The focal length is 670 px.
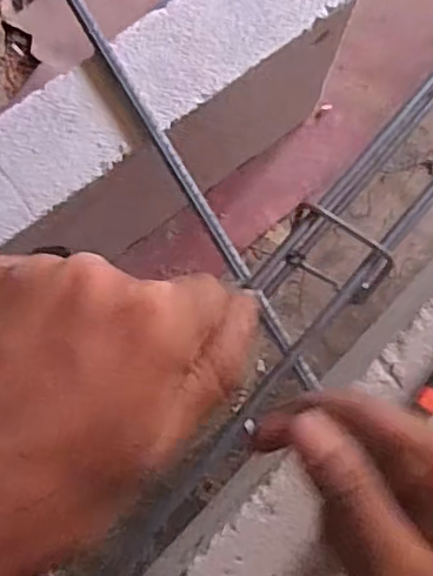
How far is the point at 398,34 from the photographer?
69.1 centimetres

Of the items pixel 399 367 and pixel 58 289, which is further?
pixel 399 367

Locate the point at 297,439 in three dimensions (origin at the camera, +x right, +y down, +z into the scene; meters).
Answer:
(0.030, 0.057, 0.255)

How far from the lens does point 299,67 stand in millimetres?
638

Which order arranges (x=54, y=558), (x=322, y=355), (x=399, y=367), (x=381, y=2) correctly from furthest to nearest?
1. (x=381, y=2)
2. (x=322, y=355)
3. (x=399, y=367)
4. (x=54, y=558)

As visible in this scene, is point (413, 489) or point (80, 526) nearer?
point (80, 526)

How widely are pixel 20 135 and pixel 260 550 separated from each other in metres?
0.300

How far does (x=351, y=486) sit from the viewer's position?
24.3cm

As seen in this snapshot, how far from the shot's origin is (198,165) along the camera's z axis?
0.636 m

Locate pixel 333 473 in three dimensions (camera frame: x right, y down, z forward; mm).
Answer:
(42, 67, 246)

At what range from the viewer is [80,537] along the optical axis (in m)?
0.185

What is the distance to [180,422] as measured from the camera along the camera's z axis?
20.2cm

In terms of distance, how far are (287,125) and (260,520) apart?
0.394 meters

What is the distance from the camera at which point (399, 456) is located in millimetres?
246

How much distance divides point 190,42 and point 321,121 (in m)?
0.237

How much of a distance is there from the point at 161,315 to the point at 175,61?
31.0 cm

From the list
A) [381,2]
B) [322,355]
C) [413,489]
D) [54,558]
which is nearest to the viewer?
[54,558]

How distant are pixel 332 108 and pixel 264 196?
114mm

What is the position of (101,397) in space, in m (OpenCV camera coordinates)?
(-0.031, 0.029, 0.180)

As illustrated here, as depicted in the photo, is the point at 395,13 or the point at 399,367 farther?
the point at 395,13

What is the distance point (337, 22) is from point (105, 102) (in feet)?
0.582

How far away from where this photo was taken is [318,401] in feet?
0.851

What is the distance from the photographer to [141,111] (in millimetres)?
441
